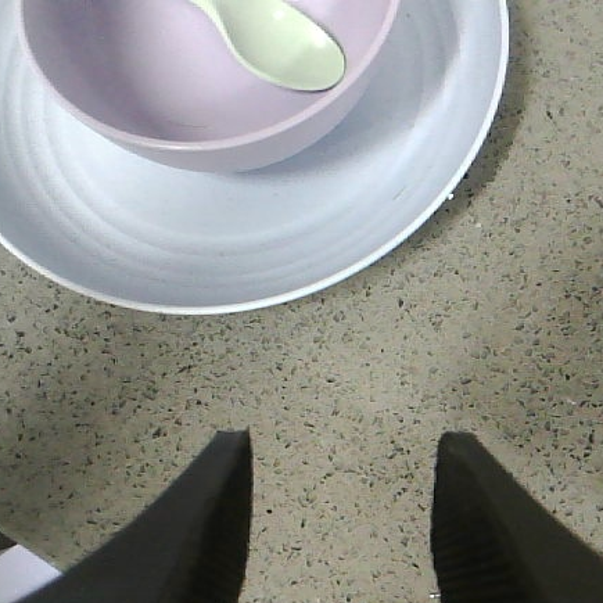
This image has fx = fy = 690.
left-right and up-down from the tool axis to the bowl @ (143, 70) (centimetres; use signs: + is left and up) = +8.1, +6.4
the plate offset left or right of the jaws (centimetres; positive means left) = +8.1
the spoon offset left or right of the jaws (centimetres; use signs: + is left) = +2.8
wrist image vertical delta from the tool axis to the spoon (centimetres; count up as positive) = +7.6
